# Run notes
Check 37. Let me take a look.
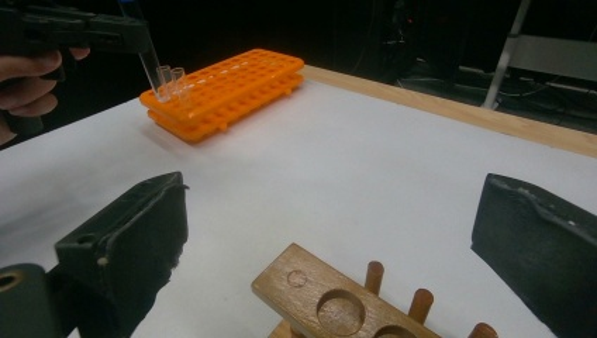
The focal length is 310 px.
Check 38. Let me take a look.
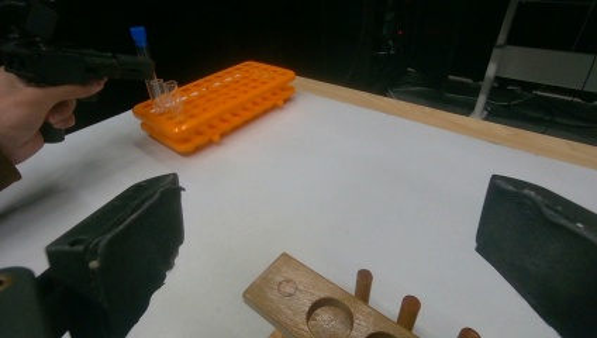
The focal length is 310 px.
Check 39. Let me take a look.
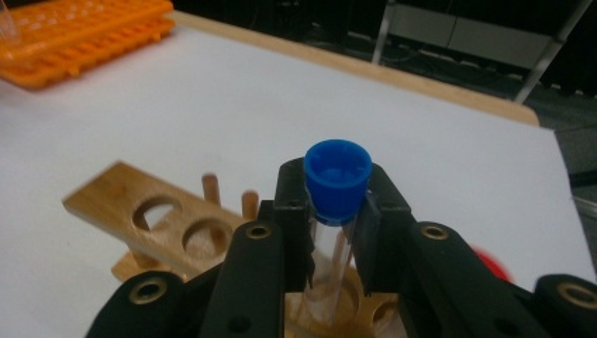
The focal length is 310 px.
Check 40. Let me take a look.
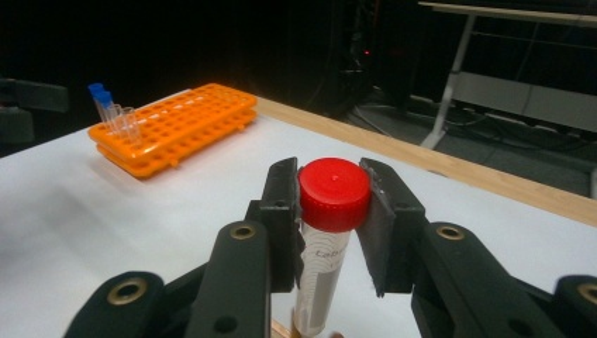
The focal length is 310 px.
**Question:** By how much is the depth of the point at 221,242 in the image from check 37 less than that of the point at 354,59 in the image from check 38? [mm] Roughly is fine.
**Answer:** 1265mm

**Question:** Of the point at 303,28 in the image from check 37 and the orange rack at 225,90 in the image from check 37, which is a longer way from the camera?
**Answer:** the point at 303,28 in the image from check 37

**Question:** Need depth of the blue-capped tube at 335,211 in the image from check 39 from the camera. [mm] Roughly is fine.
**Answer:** 81mm

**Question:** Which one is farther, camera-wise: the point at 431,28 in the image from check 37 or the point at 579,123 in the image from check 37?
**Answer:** the point at 431,28 in the image from check 37

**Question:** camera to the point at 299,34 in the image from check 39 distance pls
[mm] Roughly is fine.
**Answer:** 2030mm

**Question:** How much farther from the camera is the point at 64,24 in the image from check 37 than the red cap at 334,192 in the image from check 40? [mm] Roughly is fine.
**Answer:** 146mm

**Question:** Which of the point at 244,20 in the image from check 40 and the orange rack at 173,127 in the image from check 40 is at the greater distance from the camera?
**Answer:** the point at 244,20 in the image from check 40

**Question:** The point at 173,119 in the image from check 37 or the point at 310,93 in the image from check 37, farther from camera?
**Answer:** the point at 310,93 in the image from check 37

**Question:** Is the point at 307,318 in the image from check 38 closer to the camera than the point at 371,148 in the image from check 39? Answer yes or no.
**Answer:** yes

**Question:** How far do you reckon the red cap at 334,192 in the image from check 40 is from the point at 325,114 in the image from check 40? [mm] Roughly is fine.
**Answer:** 1742mm

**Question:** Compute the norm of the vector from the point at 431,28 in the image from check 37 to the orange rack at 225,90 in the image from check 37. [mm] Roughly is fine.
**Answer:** 1776mm

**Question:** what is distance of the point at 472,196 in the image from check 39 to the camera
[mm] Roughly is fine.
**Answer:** 290mm

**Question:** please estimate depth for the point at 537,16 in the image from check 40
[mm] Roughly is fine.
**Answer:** 969mm

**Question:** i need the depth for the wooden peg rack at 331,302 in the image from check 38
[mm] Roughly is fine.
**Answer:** 160mm

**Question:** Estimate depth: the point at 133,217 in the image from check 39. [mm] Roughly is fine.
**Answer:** 145mm

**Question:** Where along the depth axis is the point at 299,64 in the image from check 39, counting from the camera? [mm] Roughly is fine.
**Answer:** 458mm

